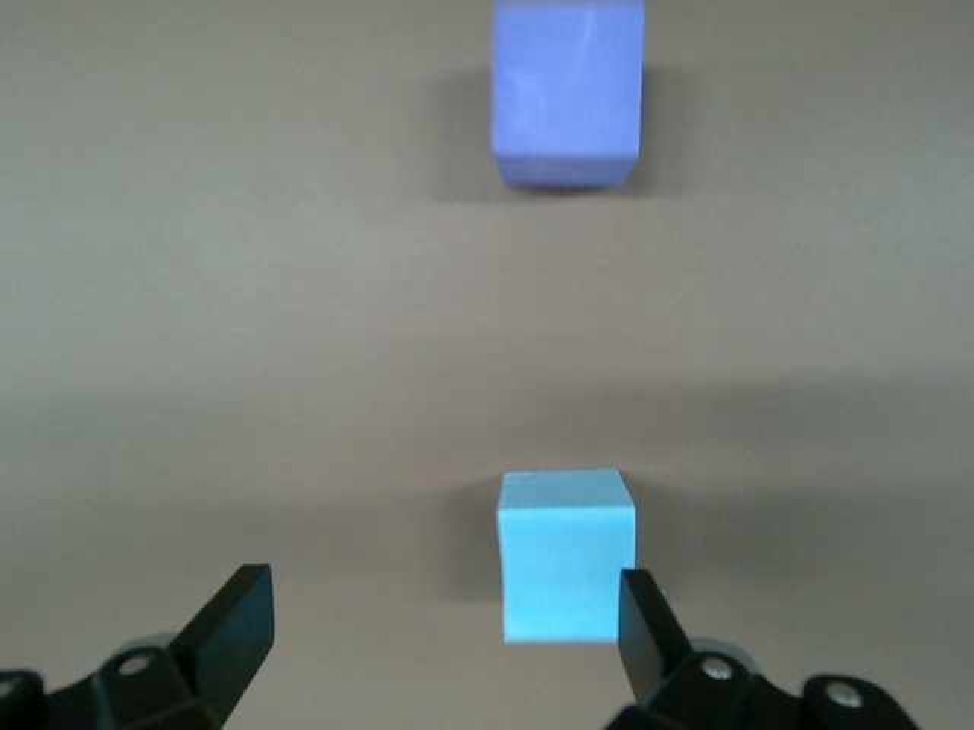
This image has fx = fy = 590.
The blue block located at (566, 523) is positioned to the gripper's right.
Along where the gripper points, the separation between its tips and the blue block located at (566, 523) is 8.8 cm.
